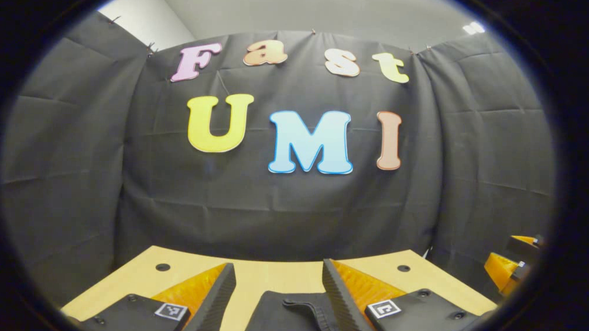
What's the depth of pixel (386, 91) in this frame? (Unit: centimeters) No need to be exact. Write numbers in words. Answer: Sixty-nine centimetres
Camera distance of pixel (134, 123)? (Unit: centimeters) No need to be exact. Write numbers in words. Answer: Fifty-four centimetres
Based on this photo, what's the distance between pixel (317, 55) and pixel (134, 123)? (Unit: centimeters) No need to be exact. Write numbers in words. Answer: Eighty-four centimetres
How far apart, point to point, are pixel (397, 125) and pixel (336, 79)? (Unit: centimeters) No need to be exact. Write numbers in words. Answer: Thirty-three centimetres
